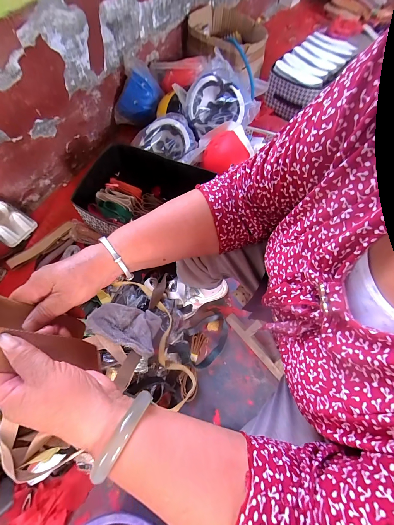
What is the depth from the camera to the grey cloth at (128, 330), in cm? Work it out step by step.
Edges: (85, 320), (154, 352)
Physical size parallel to the image plane ~ 19.4 cm
Size in pixels = sqrt((154 - 85)**2 + (352 - 320)**2) = 76 px
Focal length ~ 240 px
Distance = focal length * physical size / size in pixels = 240 * 19.4 / 76 = 61.3 cm
